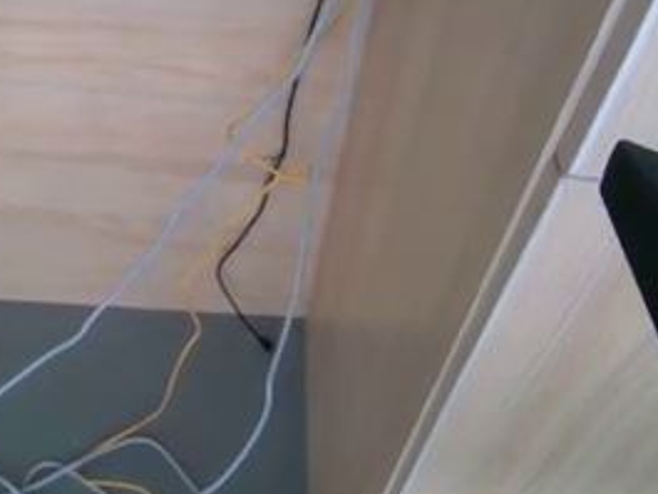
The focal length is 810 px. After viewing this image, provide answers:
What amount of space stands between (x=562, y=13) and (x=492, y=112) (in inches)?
3.75

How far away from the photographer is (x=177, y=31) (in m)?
0.86

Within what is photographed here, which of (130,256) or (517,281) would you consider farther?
(130,256)

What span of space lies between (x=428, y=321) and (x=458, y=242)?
0.08 meters

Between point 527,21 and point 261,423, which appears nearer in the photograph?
point 527,21

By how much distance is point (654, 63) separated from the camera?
36.4 cm

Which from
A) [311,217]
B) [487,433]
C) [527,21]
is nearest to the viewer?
[527,21]

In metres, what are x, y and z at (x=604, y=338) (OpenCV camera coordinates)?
(0.156, 0.052, 0.503)

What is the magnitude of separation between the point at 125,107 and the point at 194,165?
0.12 m

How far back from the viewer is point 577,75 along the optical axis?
0.38 metres

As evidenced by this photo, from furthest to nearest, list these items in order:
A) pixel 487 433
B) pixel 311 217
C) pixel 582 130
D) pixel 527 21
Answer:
1. pixel 311 217
2. pixel 487 433
3. pixel 527 21
4. pixel 582 130

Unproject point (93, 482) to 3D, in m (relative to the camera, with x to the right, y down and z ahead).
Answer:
(-0.306, 0.304, 1.058)

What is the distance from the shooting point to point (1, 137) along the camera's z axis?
0.97 meters

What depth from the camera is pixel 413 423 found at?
616mm

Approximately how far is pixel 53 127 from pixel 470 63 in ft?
1.99

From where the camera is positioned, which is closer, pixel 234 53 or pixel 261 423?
pixel 234 53

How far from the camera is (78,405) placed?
43.71 inches

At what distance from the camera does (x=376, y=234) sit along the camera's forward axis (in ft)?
2.53

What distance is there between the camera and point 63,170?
101.3cm

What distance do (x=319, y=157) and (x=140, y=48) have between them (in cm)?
25.1

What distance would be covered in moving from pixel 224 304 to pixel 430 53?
0.68 m

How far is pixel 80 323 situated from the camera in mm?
1180

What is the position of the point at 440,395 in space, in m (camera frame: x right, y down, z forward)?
(0.070, 0.098, 0.564)
